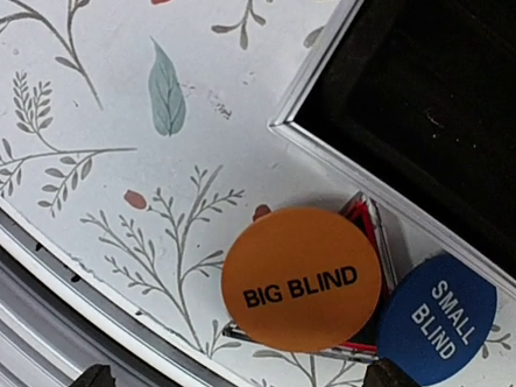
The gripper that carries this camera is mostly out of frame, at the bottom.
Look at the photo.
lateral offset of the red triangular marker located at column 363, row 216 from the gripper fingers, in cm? 3.8 centimeters to the right.
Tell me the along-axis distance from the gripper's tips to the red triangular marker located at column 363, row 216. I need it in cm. 3.9 centimeters.
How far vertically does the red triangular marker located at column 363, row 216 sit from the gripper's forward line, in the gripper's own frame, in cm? 2.8 centimeters up.
